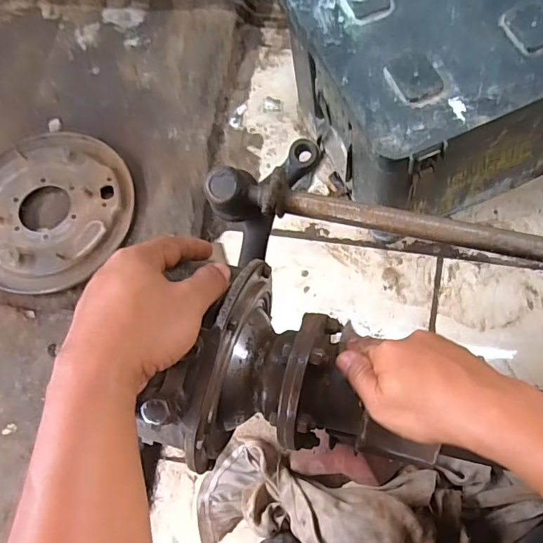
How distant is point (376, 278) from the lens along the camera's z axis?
74.6 centimetres

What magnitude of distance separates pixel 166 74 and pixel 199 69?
62 millimetres

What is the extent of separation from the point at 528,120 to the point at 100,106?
0.733 metres

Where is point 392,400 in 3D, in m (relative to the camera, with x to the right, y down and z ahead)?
(0.080, 0.086, 0.273)

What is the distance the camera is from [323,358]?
13.77 inches

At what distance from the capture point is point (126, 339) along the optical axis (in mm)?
270

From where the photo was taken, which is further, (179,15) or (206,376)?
(179,15)

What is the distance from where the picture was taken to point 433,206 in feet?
2.348

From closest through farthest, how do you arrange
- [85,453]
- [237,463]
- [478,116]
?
[85,453] → [478,116] → [237,463]

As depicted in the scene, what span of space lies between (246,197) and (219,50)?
1.952 ft

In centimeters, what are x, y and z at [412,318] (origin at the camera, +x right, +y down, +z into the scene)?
(23.6, 8.0, 70.6)

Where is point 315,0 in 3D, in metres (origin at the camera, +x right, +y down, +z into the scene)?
(0.072, -0.352, 0.691)

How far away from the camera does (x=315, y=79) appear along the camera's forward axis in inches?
29.73

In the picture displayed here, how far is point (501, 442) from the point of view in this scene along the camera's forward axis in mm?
219

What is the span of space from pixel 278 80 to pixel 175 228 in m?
0.350

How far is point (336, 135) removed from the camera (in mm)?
834

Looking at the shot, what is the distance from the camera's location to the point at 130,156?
2.901ft

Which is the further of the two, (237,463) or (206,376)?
(237,463)

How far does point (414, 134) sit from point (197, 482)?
57.6cm

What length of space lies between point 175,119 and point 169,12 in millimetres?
231

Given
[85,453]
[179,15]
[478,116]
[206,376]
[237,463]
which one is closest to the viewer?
[85,453]

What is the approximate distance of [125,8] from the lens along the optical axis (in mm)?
1019
